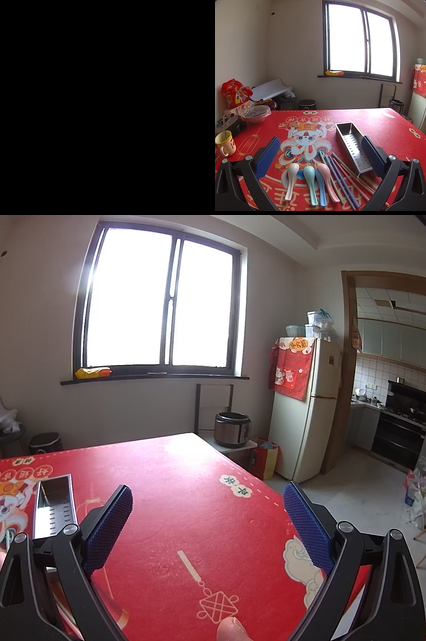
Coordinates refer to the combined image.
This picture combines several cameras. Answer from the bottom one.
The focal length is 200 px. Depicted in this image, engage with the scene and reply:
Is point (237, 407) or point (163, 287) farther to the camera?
point (237, 407)

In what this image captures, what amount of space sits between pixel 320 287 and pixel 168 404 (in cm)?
213.1

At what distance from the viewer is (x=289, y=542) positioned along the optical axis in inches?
12.79

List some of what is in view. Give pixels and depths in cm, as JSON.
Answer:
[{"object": "fridge", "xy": [306, 408], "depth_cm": 161.3}, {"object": "tray", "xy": [53, 508], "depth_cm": 32.6}]

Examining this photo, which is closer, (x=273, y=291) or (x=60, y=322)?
(x=60, y=322)

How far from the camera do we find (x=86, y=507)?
0.36 metres

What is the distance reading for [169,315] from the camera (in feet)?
4.64

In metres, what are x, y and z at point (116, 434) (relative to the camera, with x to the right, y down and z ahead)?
(-0.695, 0.046, 1.353)

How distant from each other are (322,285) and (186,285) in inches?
60.94

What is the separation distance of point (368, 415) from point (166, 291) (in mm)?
3244

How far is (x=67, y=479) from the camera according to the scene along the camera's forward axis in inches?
15.57

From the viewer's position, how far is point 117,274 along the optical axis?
1.08 m

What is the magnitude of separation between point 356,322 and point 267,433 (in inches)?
65.91

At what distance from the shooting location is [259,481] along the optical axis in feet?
1.75

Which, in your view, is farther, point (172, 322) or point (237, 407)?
point (237, 407)

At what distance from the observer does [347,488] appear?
174.8 centimetres

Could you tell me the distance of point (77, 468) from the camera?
1.643 feet

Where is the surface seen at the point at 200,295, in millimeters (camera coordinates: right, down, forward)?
(-100, -1166, 1516)
